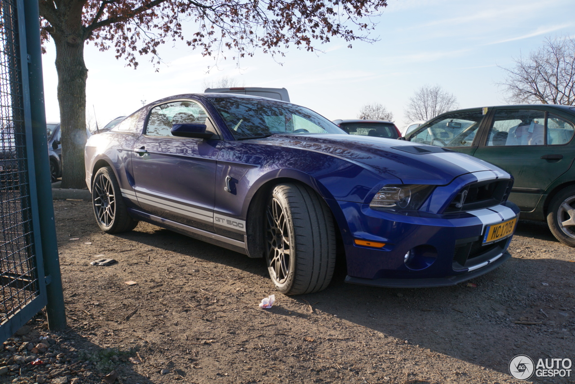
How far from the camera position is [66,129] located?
26.0 ft

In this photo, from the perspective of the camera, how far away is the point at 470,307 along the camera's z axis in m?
2.76

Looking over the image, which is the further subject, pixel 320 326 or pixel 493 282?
pixel 493 282

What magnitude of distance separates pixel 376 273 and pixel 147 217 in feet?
7.96

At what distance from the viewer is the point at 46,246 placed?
224 cm

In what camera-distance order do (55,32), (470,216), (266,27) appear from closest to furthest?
(470,216)
(55,32)
(266,27)

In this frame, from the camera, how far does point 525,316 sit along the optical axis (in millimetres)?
2631

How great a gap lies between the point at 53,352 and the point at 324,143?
6.81ft

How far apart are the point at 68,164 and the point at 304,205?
6.89 m

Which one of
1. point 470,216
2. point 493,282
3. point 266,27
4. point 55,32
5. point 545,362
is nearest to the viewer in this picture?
point 545,362

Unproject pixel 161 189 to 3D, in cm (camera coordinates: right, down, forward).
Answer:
(-114, -2, 372)

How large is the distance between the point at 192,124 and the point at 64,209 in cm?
401

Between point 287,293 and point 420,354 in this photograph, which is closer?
point 420,354

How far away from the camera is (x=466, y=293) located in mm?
3004

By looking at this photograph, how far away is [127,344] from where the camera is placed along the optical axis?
2184 millimetres

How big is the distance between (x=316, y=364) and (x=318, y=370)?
0.06 metres

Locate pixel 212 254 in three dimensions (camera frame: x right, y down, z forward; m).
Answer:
(-0.71, 0.60, 3.88)

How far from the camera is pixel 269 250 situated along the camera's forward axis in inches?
120

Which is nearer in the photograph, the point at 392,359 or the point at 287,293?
the point at 392,359

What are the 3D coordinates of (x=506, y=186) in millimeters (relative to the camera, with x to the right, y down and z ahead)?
(1636, -40, 3066)

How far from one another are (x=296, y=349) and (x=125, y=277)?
1689 mm

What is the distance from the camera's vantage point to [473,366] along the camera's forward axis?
2072mm

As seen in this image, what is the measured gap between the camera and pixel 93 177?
4.71 meters
